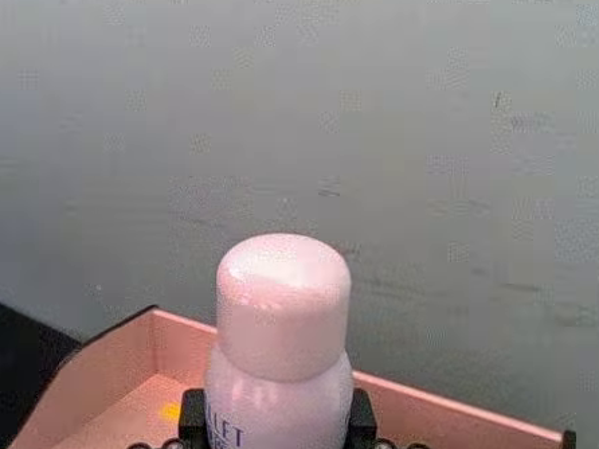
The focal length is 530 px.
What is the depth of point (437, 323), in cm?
35.3
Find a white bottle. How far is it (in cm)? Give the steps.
Position in the image: (278, 375)
Opposite edges: (205, 379), (350, 375)
Span in pixels = √((350 - 205)² + (379 - 375)²) = 145 px
Actual span ≈ 3.8 cm
Depth = focal length · actual span / span in pixels = 530 · 3.8 / 145 = 13.9 cm
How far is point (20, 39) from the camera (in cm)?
52.7
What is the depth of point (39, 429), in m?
0.320
